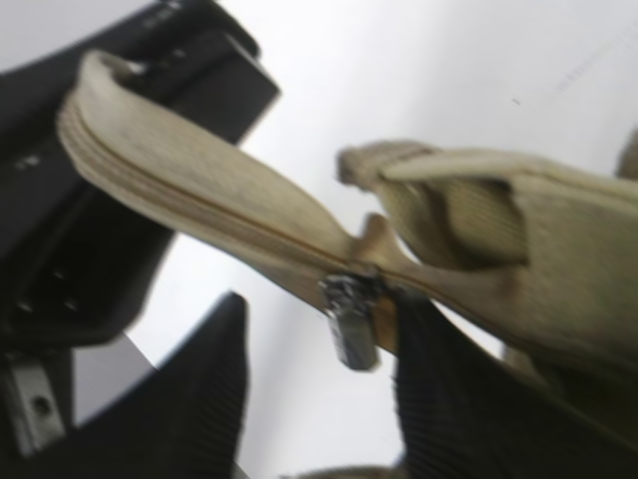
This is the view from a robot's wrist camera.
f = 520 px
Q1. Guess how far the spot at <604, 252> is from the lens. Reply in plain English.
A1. The spot at <604, 252> lies at roughly 8.0 centimeters from the camera.

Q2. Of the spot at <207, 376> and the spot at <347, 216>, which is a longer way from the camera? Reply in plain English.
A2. Of the spot at <207, 376> and the spot at <347, 216>, the camera is farther from the spot at <347, 216>.

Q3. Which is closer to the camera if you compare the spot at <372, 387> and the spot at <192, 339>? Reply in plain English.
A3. The nearer to the camera, of the spot at <372, 387> and the spot at <192, 339>, is the spot at <192, 339>.

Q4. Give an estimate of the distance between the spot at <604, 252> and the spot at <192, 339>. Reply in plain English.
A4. The segment joining the spot at <604, 252> and the spot at <192, 339> has a length of 7.1 centimeters.

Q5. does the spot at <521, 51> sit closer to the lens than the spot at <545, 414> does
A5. no

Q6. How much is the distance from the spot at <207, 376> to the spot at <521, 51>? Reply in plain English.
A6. The estimated distance from the spot at <521, 51> to the spot at <207, 376> is 25.6 centimeters.

